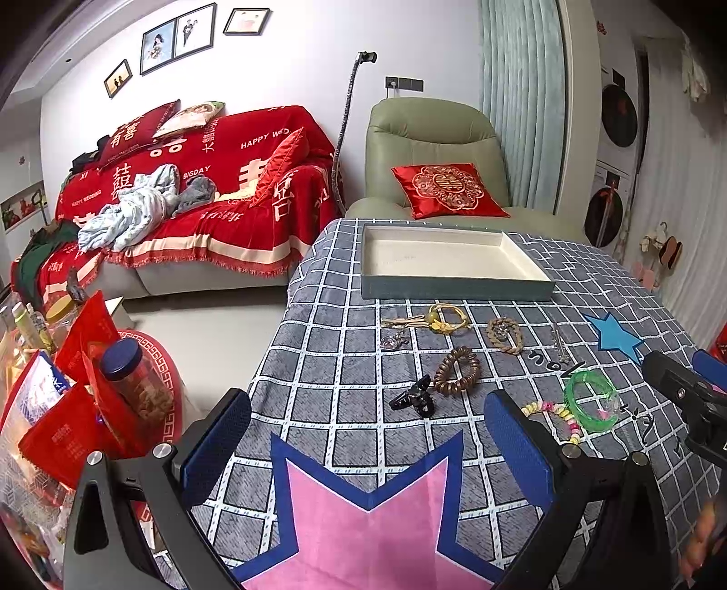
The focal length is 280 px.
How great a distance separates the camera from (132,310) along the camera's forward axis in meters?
1.240

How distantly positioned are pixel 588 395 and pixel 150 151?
219.7 centimetres

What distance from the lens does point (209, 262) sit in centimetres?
103.6

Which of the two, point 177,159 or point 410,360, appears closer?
point 410,360

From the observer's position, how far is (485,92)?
132.6 cm

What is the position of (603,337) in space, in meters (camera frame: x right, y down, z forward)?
(0.336, 0.039, 0.293)

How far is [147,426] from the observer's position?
36.7 cm

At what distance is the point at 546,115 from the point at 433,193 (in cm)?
78.1

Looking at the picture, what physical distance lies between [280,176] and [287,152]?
110mm

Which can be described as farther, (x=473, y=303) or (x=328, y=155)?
(x=328, y=155)

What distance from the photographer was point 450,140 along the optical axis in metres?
1.231

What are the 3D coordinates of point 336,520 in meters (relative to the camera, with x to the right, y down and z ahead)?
(-0.021, 0.143, 0.151)

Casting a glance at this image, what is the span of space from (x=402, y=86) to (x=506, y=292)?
1792 millimetres

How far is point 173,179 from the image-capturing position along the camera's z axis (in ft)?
4.006

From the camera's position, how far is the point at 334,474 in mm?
180

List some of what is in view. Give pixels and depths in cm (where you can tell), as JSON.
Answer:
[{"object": "yellow cord bracelet", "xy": [448, 318]}, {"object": "small clear charm", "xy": [394, 339]}, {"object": "brown coiled bracelet", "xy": [457, 370]}, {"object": "braided tan bracelet", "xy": [505, 335]}, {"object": "black hair clip", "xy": [411, 400], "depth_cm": 22.2}]

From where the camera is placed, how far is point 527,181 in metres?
1.205

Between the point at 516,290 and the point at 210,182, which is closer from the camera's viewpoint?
the point at 516,290
